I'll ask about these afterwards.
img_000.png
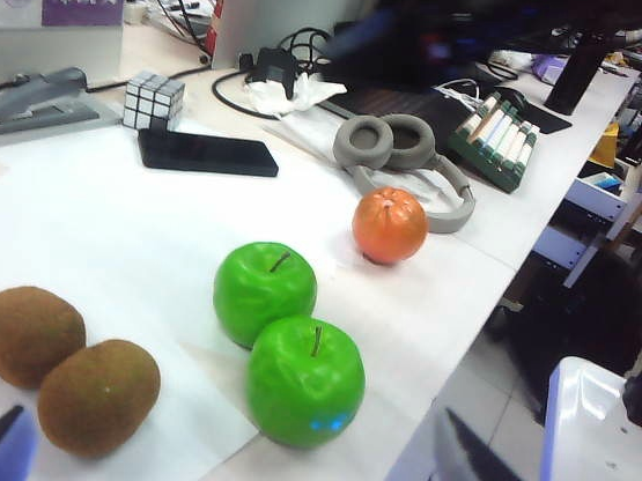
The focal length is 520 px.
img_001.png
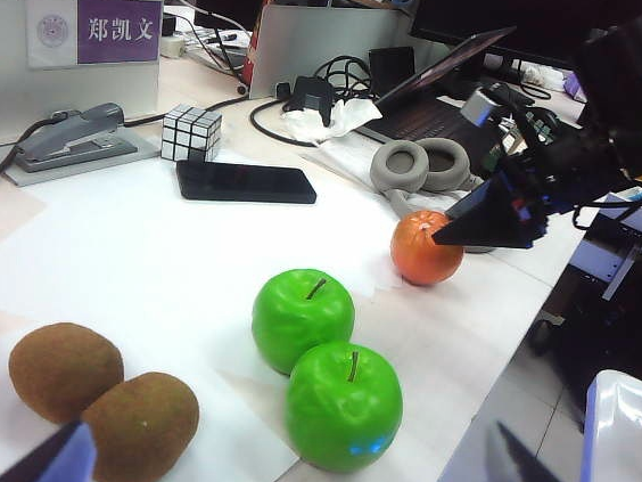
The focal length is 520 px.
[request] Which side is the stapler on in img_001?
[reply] left
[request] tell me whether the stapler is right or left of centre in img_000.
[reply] left
